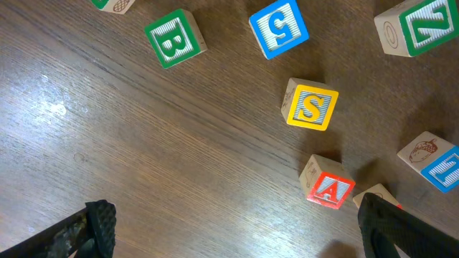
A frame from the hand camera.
Using only one horizontal arrow key, which one, right or left, walks a crosshair from the yellow-faced block seen at (310, 99) onto the cube seen at (417, 25)?
Options: right | left
=> right
Holding the yellow-faced block seen at (310, 99) still, which way must the gripper be shifted, left or right as the camera sees it, to end up at the yellow-faced block seen at (310, 99)?
Options: left | right
=> right
Is the right half of the image free of the cube seen at (417, 25)?
Options: yes | no
=> no
